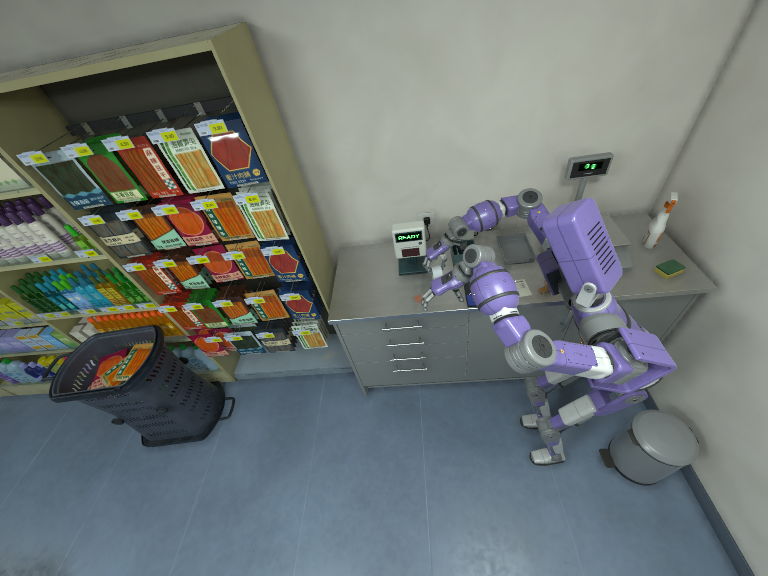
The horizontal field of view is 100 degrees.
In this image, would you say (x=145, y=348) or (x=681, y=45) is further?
(x=145, y=348)

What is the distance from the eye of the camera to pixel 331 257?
201.2cm

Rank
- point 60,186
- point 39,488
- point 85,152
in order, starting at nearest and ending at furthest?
point 85,152, point 60,186, point 39,488

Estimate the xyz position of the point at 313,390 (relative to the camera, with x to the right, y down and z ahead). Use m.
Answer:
(-0.510, 0.741, 2.349)

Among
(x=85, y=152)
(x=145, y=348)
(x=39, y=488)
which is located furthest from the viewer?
(x=39, y=488)

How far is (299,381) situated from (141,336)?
40.83 inches

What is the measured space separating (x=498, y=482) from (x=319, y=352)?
144.3cm

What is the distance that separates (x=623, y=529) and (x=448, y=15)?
2380 millimetres

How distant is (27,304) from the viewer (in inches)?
74.58

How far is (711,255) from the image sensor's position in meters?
1.403

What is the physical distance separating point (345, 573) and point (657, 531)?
1.522 meters

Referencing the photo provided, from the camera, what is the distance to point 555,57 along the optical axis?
126.0 centimetres

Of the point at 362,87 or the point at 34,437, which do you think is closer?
the point at 362,87

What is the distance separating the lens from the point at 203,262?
5.196 feet

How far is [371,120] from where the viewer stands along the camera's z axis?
1438 mm

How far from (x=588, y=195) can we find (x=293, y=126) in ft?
4.941

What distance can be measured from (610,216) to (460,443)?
154.7 centimetres

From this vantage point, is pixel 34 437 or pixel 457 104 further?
pixel 34 437

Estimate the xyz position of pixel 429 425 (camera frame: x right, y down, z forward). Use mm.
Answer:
(288, 869, 2052)

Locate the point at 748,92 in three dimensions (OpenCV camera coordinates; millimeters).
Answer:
(1332, -714, 1187)

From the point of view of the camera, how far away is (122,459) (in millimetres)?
2218

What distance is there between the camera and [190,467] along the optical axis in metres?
2.108

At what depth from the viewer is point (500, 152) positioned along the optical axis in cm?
153.1
